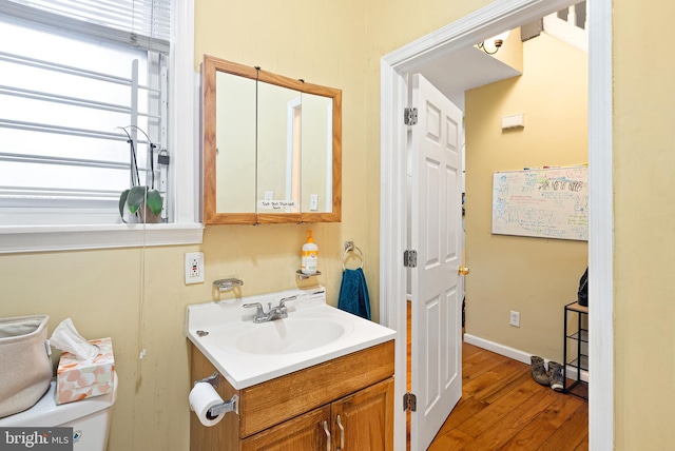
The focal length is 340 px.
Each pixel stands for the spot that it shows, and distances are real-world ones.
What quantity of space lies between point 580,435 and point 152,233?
8.33 ft

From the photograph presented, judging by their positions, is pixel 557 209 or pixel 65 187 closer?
pixel 65 187

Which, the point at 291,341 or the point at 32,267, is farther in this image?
the point at 291,341

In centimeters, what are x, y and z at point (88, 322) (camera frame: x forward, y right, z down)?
(111, -83, 32)

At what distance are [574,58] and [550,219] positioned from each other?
122 centimetres

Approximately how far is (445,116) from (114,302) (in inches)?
75.2

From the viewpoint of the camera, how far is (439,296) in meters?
1.96

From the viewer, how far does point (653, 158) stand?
0.96m

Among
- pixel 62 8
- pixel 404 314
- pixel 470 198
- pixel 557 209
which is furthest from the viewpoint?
pixel 470 198

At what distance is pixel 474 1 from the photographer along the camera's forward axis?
4.41 ft

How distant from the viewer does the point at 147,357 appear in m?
1.22

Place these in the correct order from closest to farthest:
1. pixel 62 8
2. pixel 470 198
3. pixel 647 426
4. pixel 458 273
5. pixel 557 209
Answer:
pixel 647 426
pixel 62 8
pixel 458 273
pixel 557 209
pixel 470 198

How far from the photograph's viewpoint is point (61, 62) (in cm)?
116

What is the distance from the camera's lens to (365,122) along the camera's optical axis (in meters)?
1.84

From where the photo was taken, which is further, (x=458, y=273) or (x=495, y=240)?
(x=495, y=240)

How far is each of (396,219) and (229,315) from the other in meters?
0.91

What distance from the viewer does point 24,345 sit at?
87cm

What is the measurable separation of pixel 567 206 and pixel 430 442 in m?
1.96

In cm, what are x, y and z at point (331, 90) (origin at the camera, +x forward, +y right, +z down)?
(161, -3, -65)

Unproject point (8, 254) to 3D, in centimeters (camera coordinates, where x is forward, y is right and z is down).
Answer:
(100, -98, 9)

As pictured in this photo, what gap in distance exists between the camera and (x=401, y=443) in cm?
170

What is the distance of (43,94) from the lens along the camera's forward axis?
113cm

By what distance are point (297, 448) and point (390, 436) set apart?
1.54ft
